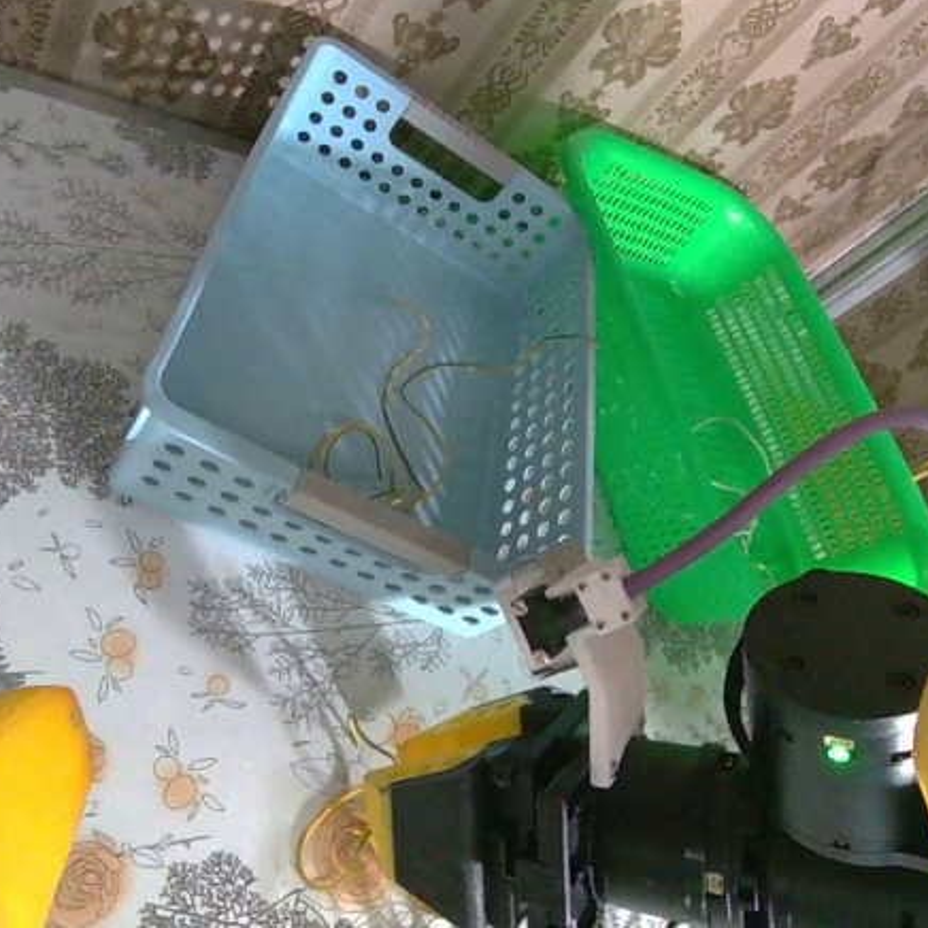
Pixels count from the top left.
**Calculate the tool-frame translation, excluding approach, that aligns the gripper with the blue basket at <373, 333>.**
left by 0.069 meters, then down by 0.097 meters

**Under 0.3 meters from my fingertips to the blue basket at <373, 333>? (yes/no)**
no

